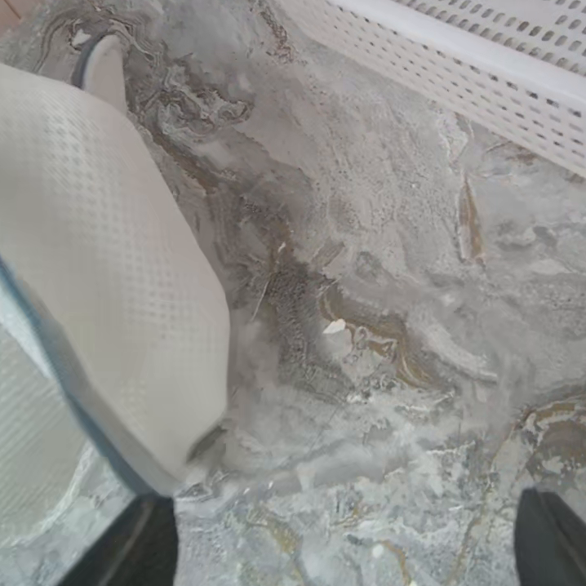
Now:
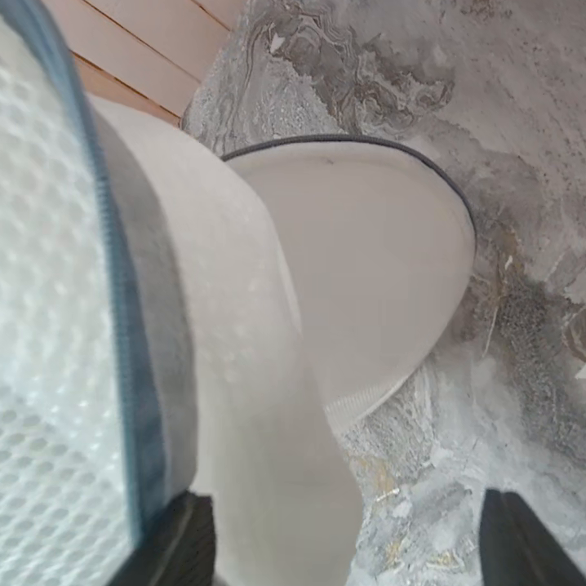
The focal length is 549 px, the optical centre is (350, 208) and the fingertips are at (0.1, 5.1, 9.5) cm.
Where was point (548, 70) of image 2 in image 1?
[329, 110]
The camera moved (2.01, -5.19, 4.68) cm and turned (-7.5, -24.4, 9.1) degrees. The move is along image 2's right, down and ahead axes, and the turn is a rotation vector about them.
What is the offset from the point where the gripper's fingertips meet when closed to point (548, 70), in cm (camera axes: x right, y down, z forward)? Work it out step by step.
Match in image 1: (329, 110)
Lens distortion: small
With the camera's turn undone = (329, 110) rotated by (7.5, 24.4, -9.1) degrees = (553, 8)
Disparity in y = 8 - 70 = -62 px
Pixels from centre = 8 - 208 = -200 px
Depth = (focal length * move down - pixels from centre * move ahead) / disparity = (549 * (-5.19) - (-200) * 4.68) / (-62) = (-2849.31 - (-936)) / (-62) = -1913.31 / (-62) = 30.9 cm
Right of the camera: about 11.2 cm
Down from the camera: about -7.2 cm
Offset = (right, down, depth) - fingertips = (11.2, -7.2, 30.9) - (0.1, 5.1, 9.5) = (11.1, -12.3, 21.4) cm
If I closed now, would that point be between the fingertips? no
